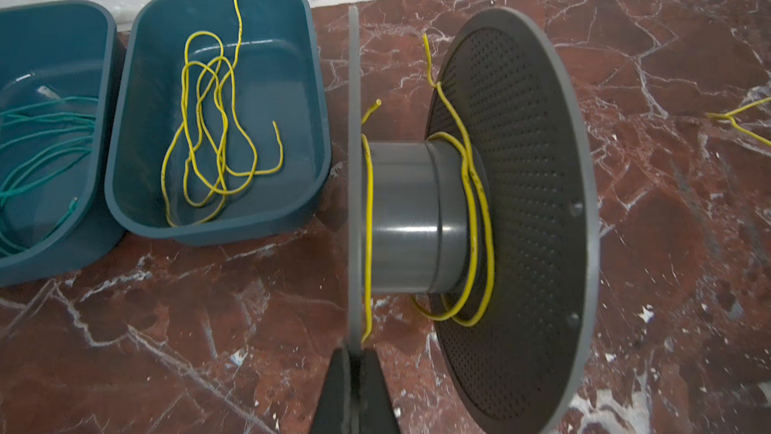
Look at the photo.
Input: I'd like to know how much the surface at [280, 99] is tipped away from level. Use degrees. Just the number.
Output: 2
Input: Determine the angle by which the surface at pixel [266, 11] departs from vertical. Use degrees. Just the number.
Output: 11
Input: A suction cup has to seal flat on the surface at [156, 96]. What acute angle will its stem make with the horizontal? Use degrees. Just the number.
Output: 11
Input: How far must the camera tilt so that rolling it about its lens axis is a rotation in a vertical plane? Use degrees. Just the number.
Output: 69
